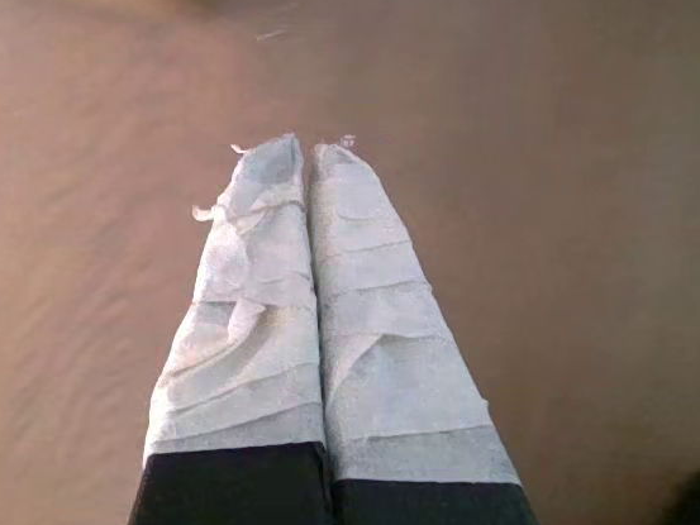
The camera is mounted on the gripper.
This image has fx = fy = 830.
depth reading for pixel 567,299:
0.690 m
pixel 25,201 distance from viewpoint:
0.661 m
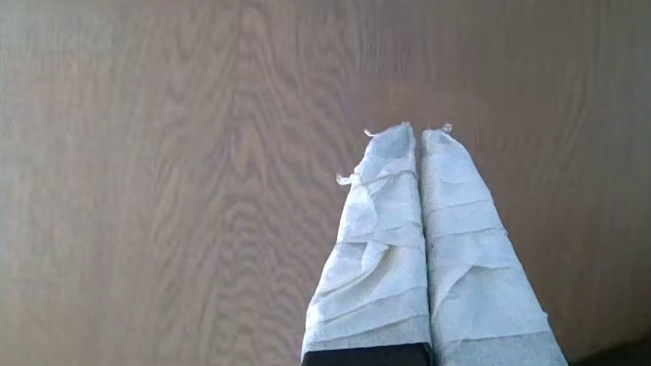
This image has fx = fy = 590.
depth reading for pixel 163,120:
0.618 m
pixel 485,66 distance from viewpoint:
0.580 m
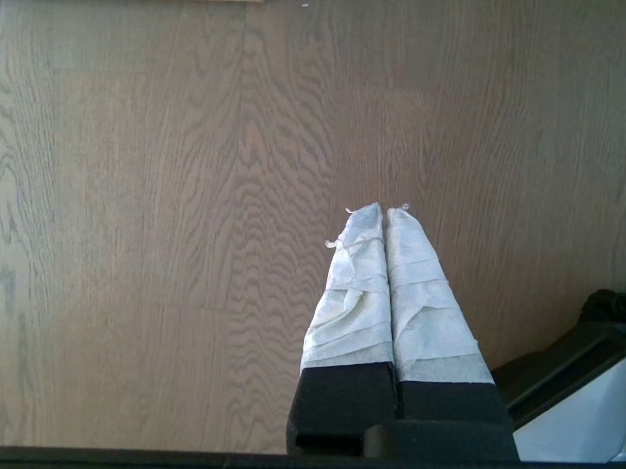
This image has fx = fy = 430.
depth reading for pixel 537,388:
0.361 m
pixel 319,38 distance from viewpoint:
0.563 m
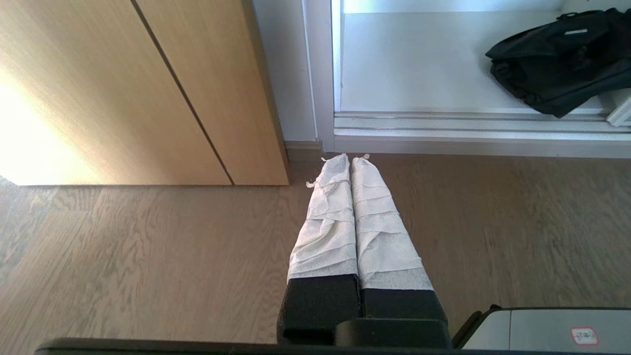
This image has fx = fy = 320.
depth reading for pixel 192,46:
0.506 m
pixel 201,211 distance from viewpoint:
0.863 m
